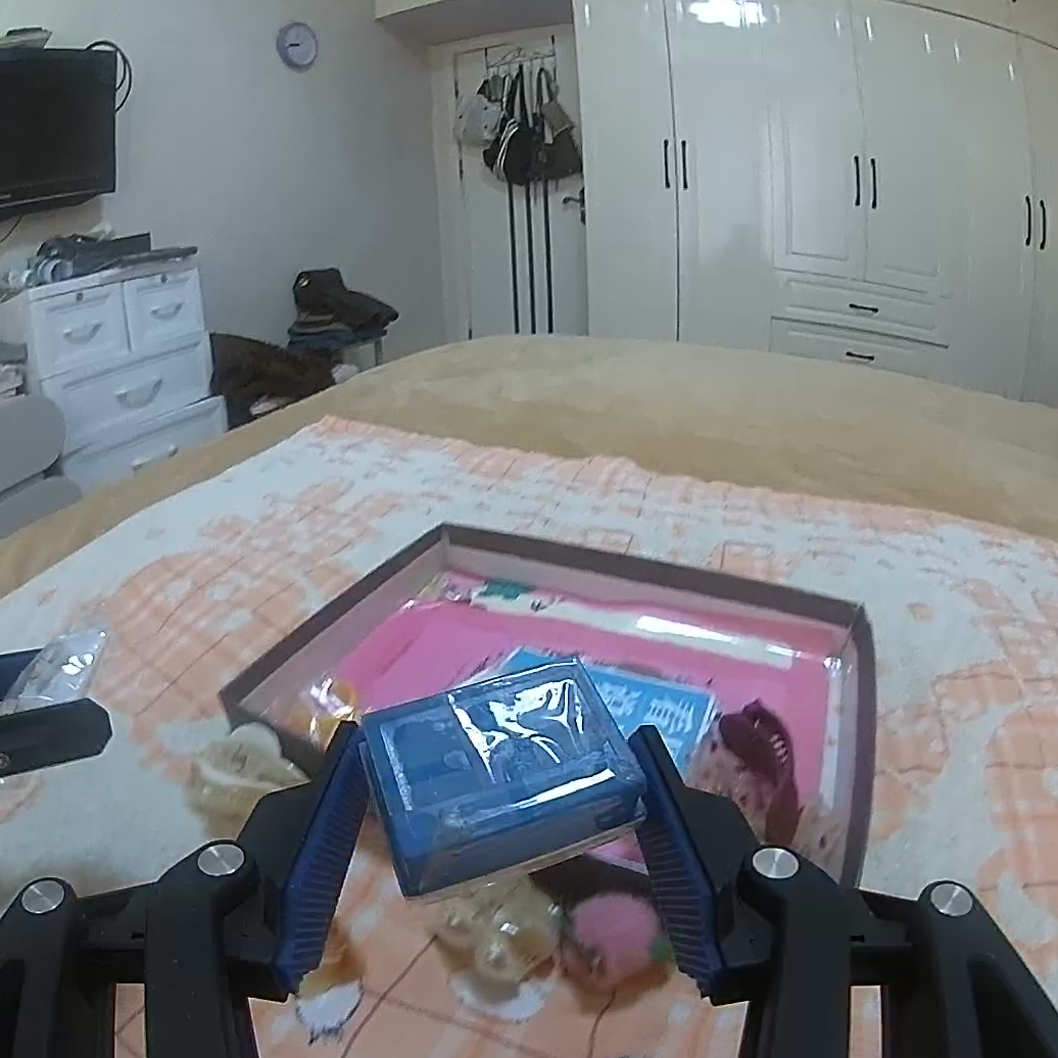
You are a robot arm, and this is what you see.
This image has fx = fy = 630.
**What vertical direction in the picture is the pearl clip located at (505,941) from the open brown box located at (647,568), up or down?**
down

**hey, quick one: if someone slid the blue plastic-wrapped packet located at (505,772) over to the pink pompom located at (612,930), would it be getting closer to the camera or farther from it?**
farther

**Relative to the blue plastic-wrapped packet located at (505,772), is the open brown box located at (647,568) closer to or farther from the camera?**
farther

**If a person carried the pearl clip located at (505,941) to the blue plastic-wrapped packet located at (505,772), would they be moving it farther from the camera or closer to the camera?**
closer

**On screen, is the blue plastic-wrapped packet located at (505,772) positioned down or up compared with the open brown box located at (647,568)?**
down

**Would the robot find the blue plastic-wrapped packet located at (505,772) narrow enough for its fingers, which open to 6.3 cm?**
yes

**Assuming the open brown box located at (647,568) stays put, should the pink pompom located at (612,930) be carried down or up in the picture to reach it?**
up

